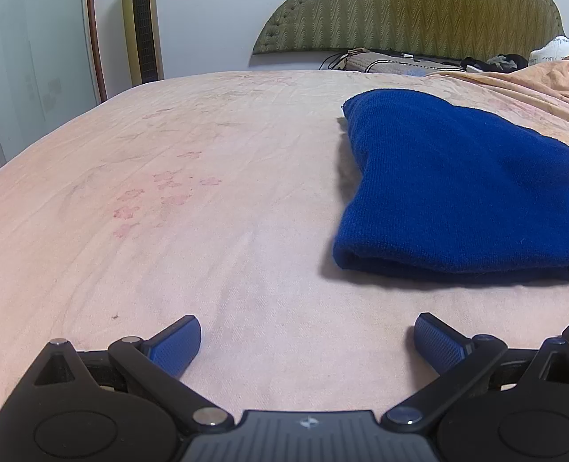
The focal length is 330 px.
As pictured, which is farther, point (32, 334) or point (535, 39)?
point (535, 39)

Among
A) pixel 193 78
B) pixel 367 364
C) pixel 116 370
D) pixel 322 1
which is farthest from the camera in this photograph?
pixel 322 1

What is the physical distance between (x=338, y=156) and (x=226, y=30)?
1.309 metres

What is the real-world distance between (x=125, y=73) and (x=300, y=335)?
160.9cm

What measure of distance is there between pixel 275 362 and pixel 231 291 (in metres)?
0.049

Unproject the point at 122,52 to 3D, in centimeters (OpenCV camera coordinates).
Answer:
(-77.0, -83.0, 125.6)

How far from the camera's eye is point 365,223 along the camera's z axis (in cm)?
16.1

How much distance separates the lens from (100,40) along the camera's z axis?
1201mm

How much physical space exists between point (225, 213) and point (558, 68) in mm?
949

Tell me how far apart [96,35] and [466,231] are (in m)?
1.685

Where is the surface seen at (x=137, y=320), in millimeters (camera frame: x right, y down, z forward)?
(-76, 45, 154)

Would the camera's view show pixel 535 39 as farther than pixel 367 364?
Yes

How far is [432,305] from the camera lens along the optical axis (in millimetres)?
154

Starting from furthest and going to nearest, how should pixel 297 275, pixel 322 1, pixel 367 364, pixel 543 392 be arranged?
1. pixel 322 1
2. pixel 297 275
3. pixel 367 364
4. pixel 543 392

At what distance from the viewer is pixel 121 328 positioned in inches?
5.89

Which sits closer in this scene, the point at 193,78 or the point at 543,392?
the point at 543,392

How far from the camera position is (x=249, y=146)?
324 mm

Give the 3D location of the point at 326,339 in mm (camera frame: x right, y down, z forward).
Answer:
(19, 49, 143)

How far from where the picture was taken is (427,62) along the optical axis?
125.5cm

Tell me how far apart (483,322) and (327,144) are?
0.230 meters

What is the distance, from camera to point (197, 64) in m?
1.341

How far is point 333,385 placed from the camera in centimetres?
12.4

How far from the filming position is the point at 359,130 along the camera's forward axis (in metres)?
0.241
